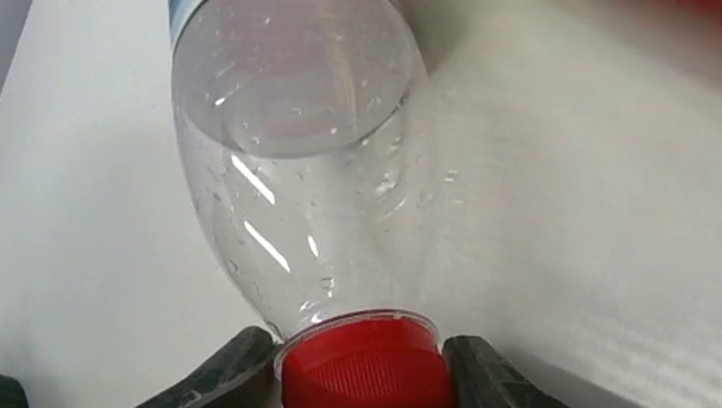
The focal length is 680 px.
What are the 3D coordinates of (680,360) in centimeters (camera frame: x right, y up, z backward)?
(5.2, -2.6, -10.7)

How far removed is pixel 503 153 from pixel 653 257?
0.156 ft

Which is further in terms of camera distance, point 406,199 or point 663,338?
point 406,199

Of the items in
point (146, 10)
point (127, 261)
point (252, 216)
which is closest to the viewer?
point (252, 216)

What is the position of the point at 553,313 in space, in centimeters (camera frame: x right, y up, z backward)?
(3.9, -2.2, -13.4)

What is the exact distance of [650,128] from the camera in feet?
0.431

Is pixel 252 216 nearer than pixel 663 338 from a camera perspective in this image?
No

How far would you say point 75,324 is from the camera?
0.342m

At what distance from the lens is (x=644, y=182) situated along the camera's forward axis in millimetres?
129

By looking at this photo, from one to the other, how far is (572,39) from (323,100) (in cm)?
5.8

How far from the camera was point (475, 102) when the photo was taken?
170 millimetres

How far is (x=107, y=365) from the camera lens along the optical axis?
0.978 feet

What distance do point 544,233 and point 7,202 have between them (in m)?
0.499

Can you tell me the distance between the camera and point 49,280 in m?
0.394

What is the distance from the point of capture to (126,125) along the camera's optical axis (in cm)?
36.8

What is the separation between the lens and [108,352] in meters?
0.300

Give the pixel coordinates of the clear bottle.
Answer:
(295, 125)
